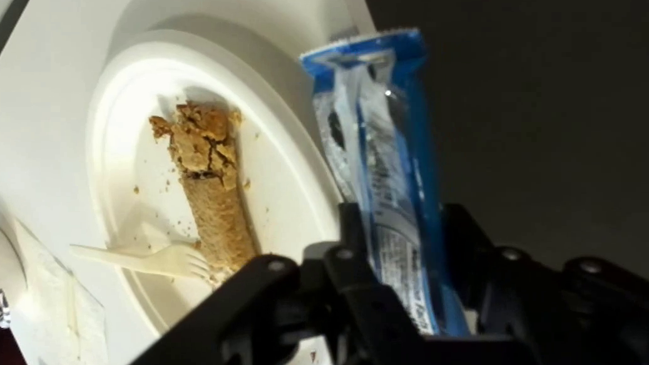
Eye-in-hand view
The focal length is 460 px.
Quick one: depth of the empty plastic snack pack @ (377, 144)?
5.9 inches.
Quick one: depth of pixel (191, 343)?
3.5 inches.
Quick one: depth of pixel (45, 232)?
17.8 inches.
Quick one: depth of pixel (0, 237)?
21.0 inches.
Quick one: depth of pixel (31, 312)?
22.7 inches.
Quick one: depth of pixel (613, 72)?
14.8 inches.
